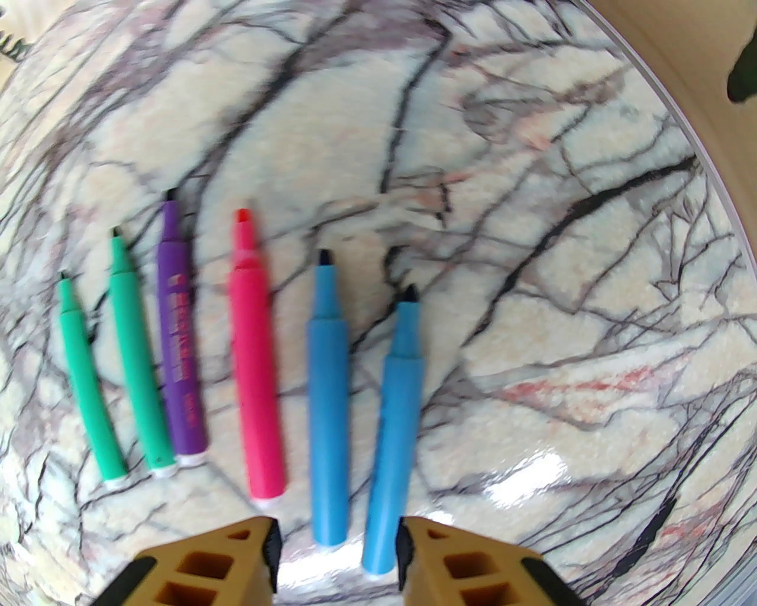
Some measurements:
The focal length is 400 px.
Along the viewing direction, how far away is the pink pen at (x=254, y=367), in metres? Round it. 0.15 m
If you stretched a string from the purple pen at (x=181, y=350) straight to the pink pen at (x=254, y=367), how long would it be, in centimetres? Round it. 4 cm
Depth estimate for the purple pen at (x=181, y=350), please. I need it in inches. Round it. 6 in
